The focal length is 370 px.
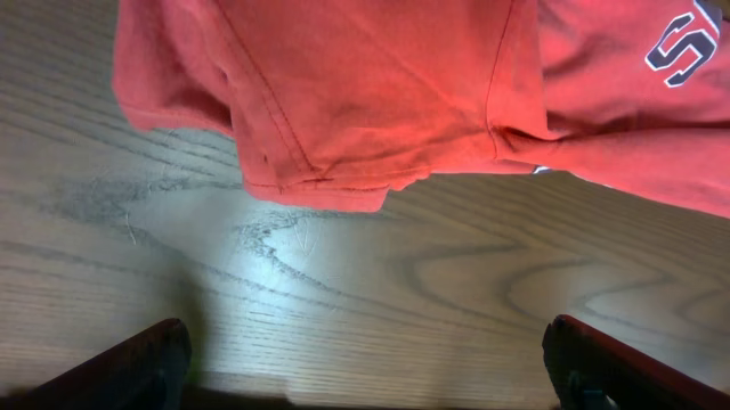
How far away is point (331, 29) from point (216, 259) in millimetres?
163

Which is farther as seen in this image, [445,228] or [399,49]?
[445,228]

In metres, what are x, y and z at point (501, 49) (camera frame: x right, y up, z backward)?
(0.065, 0.076, -0.179)

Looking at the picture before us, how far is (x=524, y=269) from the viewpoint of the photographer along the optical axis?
0.314m

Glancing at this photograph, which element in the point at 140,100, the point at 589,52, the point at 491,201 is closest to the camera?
the point at 140,100

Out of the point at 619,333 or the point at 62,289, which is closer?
the point at 62,289

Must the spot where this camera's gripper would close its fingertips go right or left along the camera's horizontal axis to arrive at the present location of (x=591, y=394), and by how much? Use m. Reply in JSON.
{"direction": "right", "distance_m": 0.051}

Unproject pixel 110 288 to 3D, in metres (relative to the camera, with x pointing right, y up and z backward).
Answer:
(-0.167, -0.054, -0.238)

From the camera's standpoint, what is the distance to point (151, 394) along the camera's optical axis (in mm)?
82

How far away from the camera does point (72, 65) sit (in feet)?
0.593

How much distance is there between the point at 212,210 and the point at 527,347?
31.9cm

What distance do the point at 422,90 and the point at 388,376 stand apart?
261 mm

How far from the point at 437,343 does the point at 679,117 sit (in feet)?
0.828

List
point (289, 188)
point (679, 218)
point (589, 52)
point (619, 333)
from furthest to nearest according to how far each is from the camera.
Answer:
point (619, 333) > point (679, 218) > point (589, 52) > point (289, 188)

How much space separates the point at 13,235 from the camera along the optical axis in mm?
210

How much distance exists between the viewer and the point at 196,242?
23.7cm

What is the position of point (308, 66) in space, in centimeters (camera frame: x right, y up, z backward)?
(-2.9, 6.7, -17.9)

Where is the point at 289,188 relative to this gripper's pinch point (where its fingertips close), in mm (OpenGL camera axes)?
(-43, 43, -113)

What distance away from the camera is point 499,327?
34.0 centimetres

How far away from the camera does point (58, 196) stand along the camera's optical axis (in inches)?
8.12

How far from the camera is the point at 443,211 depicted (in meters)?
0.269

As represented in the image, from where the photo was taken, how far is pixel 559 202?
289 mm

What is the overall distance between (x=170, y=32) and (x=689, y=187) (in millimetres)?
363

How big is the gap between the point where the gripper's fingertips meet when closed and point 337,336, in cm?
21.9

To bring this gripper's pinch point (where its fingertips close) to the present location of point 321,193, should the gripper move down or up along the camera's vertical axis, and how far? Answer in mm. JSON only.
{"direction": "up", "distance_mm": 41}

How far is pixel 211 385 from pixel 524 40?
12.73 inches

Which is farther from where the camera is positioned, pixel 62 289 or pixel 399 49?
pixel 62 289
